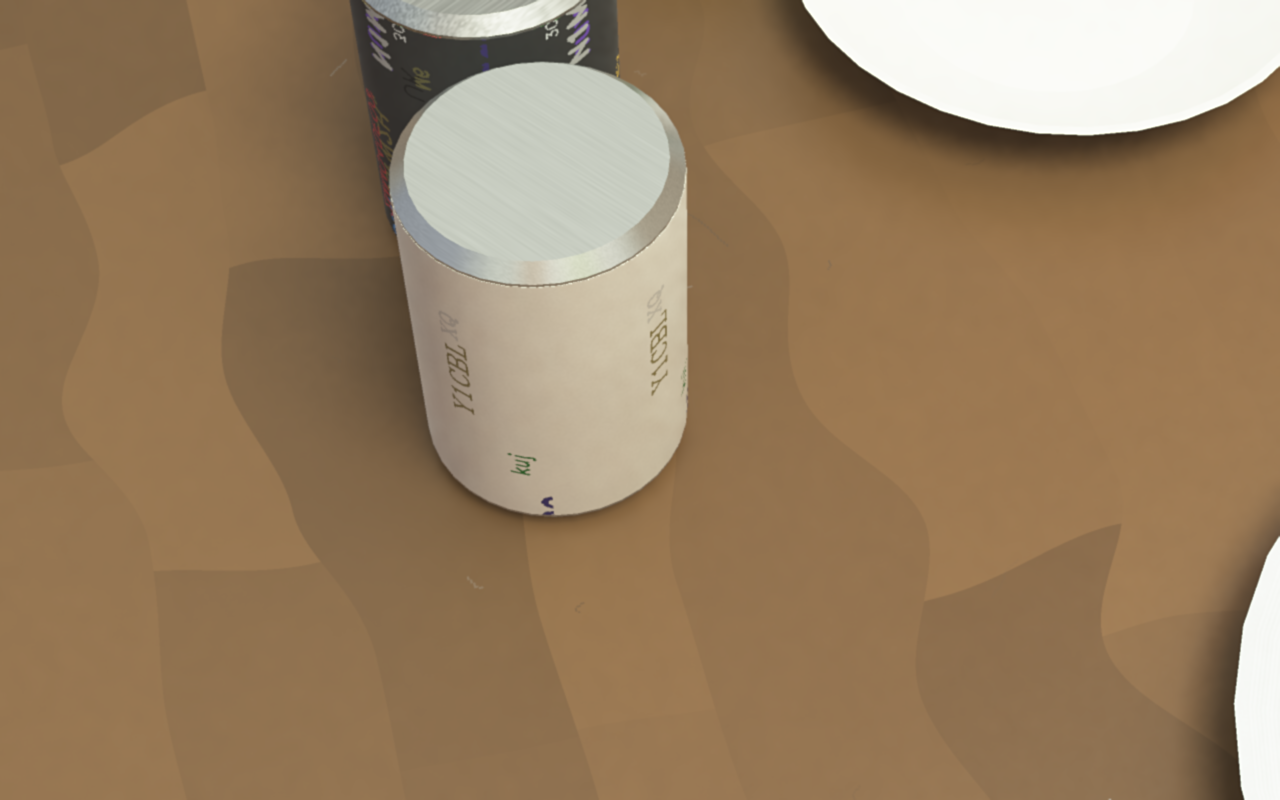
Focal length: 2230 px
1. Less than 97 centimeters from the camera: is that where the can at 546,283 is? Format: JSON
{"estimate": true}
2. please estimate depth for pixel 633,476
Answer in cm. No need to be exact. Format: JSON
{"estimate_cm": 61}
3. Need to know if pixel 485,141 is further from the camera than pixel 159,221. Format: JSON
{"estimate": false}
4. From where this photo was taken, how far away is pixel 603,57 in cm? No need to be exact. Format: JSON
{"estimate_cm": 62}
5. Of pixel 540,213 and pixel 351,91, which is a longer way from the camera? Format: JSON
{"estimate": "pixel 351,91"}
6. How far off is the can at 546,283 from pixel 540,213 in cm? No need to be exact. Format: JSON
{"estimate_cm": 2}
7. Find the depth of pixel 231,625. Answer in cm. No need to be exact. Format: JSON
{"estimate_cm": 60}
